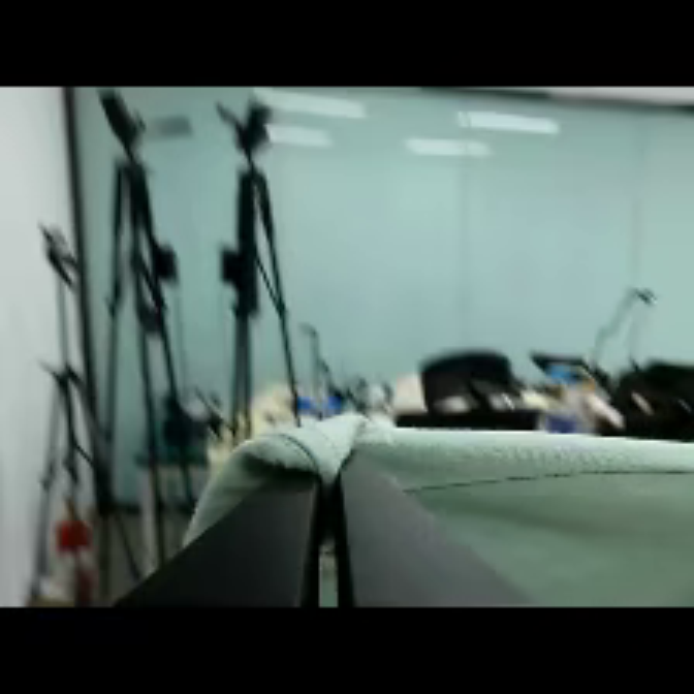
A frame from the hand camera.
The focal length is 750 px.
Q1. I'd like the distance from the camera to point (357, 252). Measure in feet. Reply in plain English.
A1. Point (357, 252) is at a depth of 9.4 feet.

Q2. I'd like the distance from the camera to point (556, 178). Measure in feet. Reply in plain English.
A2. Point (556, 178) is at a depth of 9.7 feet.

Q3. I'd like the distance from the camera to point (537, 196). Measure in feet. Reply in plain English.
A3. Point (537, 196) is at a depth of 9.6 feet.

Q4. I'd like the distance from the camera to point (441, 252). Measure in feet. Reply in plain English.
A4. Point (441, 252) is at a depth of 9.5 feet.

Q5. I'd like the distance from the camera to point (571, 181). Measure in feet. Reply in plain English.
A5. Point (571, 181) is at a depth of 9.7 feet.

